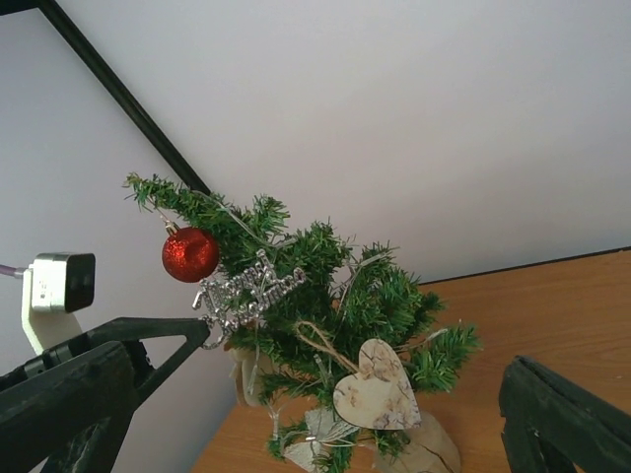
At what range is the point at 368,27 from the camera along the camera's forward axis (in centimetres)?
57.6

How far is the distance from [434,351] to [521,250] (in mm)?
410

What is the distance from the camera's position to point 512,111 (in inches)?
21.89

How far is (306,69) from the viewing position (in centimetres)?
66.4

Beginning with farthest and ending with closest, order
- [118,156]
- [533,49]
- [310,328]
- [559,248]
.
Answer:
[118,156] > [559,248] > [533,49] > [310,328]

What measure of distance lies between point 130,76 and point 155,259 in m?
0.422

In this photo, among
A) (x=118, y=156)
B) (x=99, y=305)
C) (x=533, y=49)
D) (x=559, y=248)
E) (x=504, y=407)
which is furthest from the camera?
(x=118, y=156)

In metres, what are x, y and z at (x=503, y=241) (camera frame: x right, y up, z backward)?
(0.340, -0.013, -0.693)

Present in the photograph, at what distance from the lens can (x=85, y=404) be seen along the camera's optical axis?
7.8 centimetres

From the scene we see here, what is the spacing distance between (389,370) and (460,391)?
0.923 ft

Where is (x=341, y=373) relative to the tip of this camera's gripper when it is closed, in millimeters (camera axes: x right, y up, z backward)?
(23, -97, -262)

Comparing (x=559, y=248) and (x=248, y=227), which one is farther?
(x=559, y=248)

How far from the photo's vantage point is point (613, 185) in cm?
55.3

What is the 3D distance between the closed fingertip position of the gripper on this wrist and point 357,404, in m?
0.237

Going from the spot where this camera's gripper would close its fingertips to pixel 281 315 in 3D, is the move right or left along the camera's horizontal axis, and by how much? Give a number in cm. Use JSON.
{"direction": "left", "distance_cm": 3.2}

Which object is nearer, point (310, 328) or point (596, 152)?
point (310, 328)

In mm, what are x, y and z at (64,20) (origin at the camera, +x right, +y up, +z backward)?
(-557, 477, -848)

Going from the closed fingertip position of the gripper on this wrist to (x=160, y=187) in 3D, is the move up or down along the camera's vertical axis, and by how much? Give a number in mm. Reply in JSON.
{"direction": "up", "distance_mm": 72}

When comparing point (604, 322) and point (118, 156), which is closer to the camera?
point (604, 322)

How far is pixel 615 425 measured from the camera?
2.43 inches

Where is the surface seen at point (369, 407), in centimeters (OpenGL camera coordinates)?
(4.3, -13.9, -30.9)

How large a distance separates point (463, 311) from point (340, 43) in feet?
1.626

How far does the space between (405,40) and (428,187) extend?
25.0 cm

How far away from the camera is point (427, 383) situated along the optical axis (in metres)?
0.341

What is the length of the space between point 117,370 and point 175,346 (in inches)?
33.53

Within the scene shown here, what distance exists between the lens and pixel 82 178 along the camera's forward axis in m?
0.815

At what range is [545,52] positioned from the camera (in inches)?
19.51
